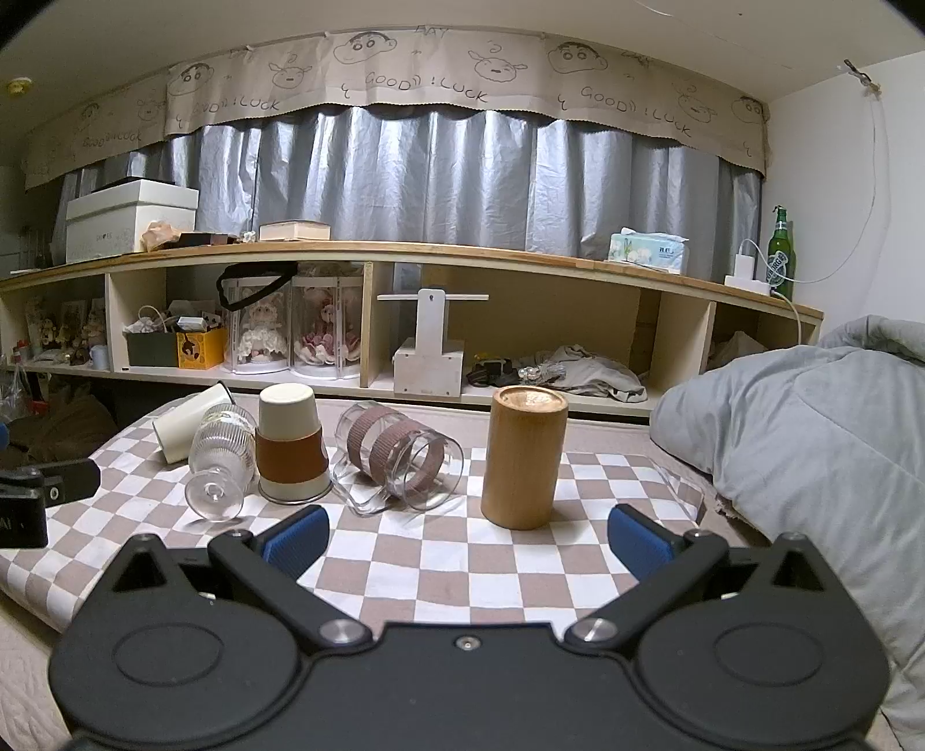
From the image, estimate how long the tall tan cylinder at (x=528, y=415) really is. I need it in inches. 5.2 in
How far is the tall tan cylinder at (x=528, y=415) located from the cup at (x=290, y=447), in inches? 8.8 in
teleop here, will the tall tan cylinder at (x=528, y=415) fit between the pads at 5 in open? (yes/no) yes
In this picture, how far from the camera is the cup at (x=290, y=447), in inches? 15.1 in
